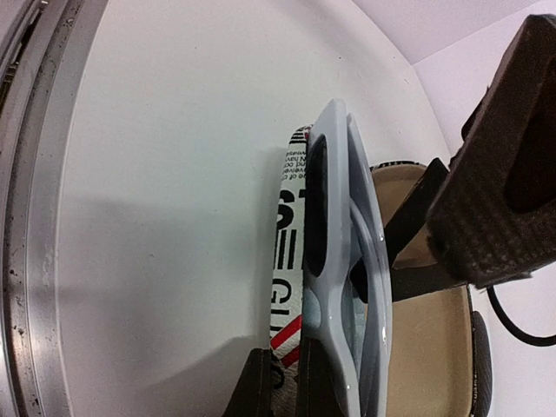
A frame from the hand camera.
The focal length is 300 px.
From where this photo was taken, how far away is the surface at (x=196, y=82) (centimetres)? 13.4
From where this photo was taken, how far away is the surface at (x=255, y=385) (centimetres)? 6.8
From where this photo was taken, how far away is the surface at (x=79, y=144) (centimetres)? 8.7
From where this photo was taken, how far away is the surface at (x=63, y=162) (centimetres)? 8.2
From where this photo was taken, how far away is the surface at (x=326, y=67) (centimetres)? 24.6
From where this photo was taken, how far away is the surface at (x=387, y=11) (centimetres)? 53.2
